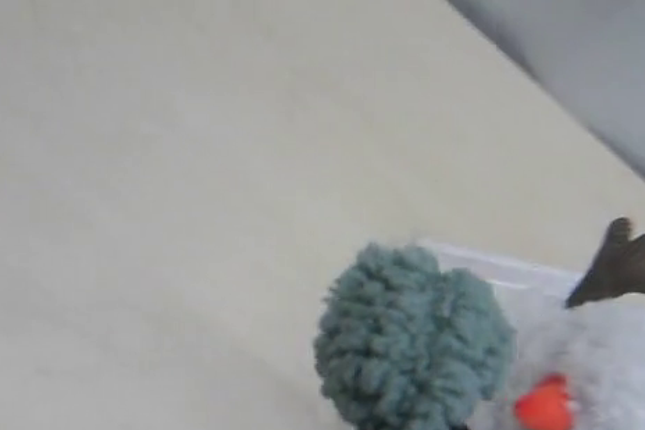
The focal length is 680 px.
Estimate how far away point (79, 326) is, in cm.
37.9
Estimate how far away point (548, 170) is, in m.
0.558
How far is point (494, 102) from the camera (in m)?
0.557
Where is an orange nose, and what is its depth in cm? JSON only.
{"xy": [544, 411], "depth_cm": 28.6}
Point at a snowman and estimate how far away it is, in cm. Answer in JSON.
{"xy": [612, 423], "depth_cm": 28.0}
